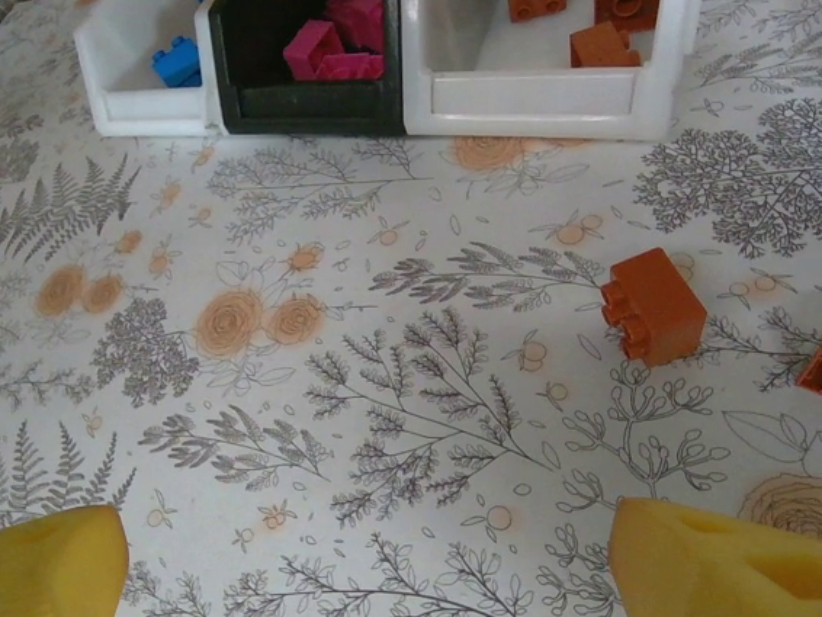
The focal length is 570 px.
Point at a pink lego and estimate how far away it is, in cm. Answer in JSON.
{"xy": [317, 41], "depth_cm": 34.4}
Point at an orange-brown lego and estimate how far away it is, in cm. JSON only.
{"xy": [658, 315], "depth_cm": 19.6}
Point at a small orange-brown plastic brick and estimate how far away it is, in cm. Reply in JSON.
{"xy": [597, 47], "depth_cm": 26.0}
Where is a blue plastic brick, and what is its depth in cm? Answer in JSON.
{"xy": [175, 66], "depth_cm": 37.3}
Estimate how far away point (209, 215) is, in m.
0.357
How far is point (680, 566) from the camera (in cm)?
7.5
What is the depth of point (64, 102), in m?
0.507
